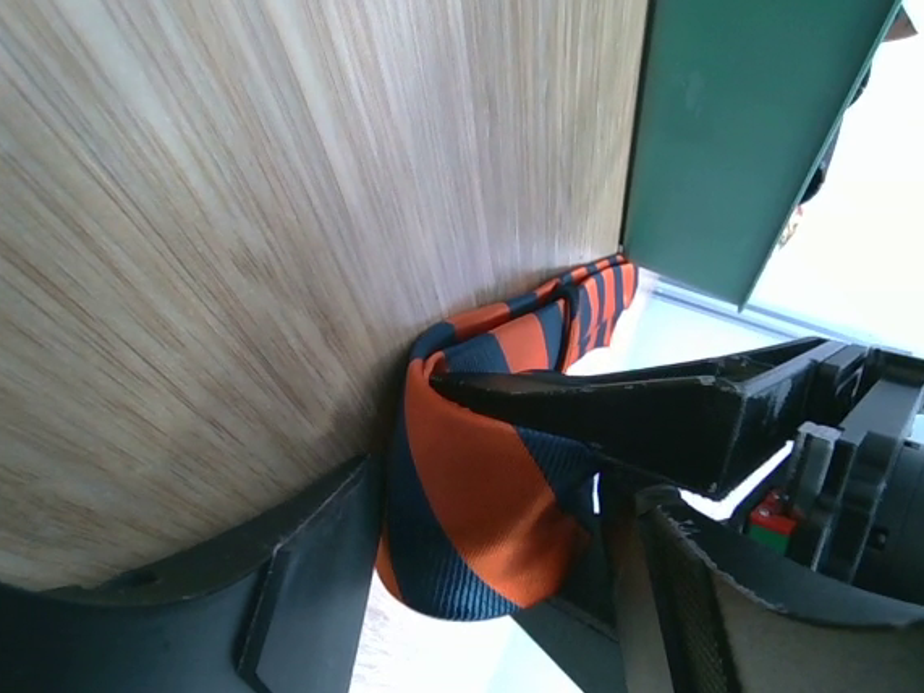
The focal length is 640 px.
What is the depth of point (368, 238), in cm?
11.4
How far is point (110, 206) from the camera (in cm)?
6.4
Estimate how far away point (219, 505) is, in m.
0.10
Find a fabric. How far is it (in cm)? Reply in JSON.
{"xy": [484, 535], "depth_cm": 12.7}
